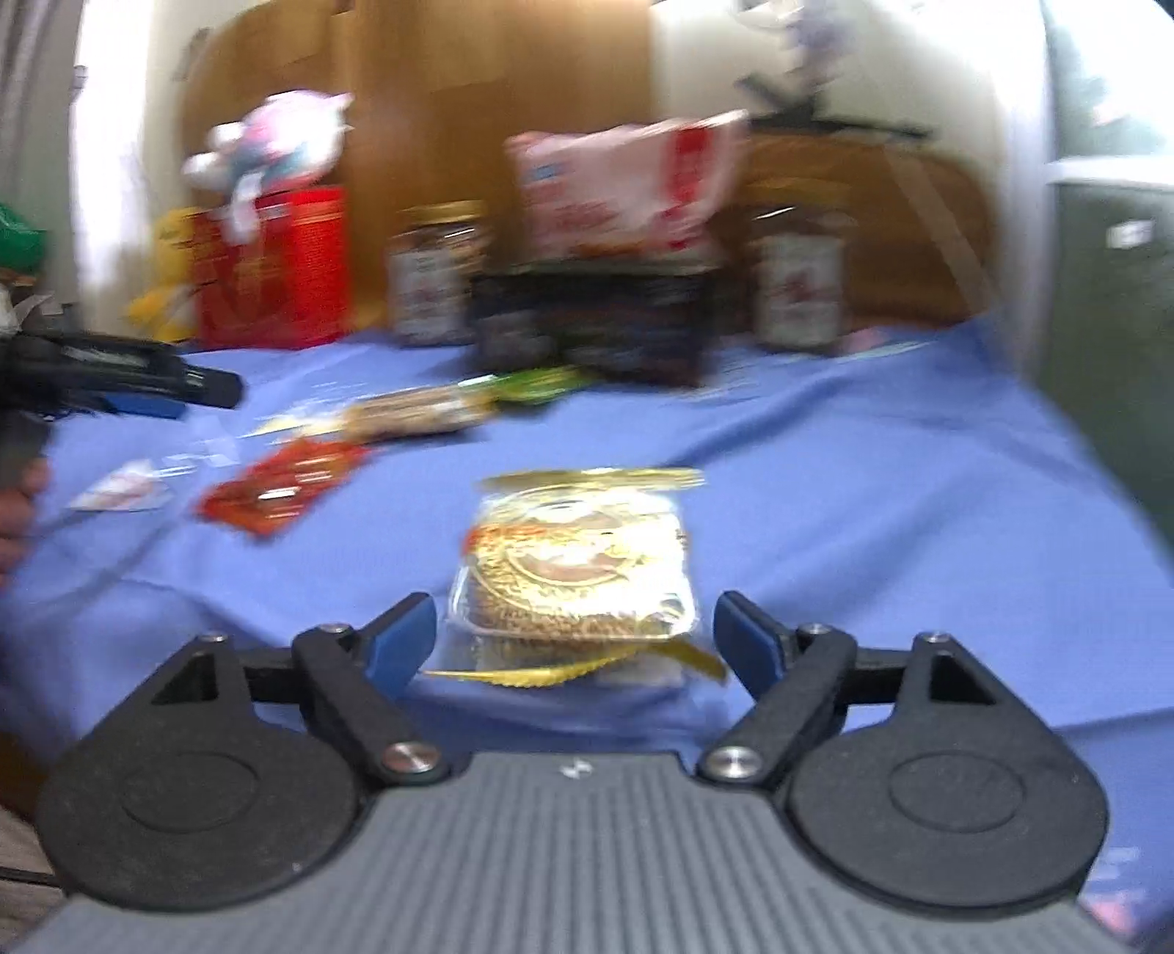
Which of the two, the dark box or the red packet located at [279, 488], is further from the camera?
The dark box.
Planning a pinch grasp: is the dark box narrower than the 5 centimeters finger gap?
No.
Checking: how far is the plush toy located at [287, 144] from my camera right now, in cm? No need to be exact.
Roughly 47 centimeters.
